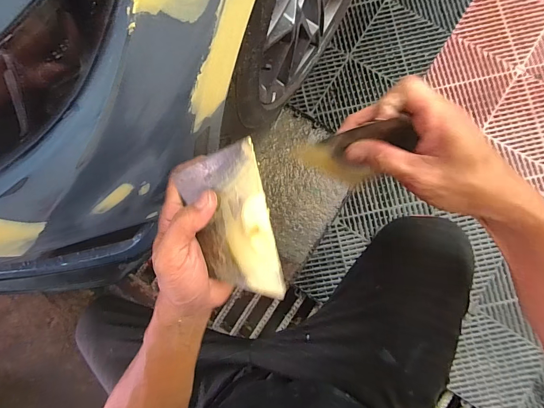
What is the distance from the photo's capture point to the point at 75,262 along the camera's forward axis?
0.599m

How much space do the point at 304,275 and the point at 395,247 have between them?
0.469m

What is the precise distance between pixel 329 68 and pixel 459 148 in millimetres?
716

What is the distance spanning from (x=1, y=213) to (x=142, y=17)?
197mm

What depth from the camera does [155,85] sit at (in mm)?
263

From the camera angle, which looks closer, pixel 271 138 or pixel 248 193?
pixel 248 193

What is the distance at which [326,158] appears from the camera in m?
0.316

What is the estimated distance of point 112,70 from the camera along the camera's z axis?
22.3 cm

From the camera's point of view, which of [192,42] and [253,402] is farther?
[253,402]

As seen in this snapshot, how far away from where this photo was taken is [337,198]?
0.878 metres

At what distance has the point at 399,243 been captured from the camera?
0.398 m

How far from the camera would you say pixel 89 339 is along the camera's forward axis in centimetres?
58.9

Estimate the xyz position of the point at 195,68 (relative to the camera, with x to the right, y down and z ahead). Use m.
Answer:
(-0.069, -0.122, 0.290)

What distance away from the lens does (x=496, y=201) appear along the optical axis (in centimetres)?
27.9

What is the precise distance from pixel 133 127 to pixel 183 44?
81 mm

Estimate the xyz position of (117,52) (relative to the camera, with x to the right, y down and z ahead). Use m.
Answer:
(-0.106, -0.105, 0.218)

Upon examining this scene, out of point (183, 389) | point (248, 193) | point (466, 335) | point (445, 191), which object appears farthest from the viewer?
point (466, 335)

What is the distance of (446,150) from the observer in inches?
10.58

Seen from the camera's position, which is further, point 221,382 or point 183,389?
point 221,382

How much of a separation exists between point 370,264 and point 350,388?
0.185 meters

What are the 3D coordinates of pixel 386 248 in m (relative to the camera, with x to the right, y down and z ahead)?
(0.138, 0.055, 0.410)

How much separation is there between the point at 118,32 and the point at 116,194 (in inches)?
6.86

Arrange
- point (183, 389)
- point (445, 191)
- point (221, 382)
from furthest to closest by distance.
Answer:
point (221, 382) → point (183, 389) → point (445, 191)
